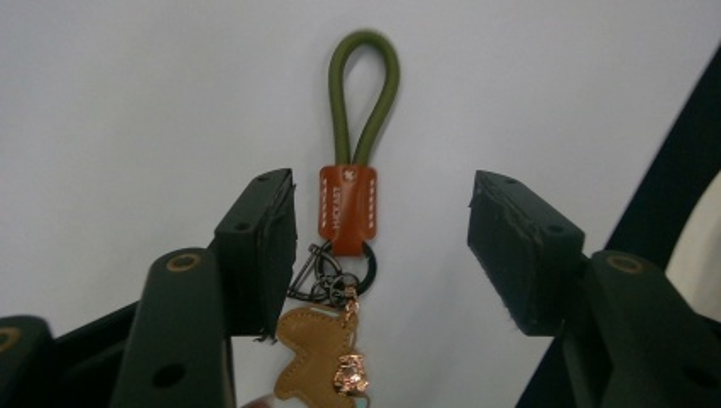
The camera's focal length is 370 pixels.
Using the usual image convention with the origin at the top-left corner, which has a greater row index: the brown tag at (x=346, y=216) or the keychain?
the keychain
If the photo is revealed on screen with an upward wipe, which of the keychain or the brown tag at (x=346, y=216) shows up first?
the keychain
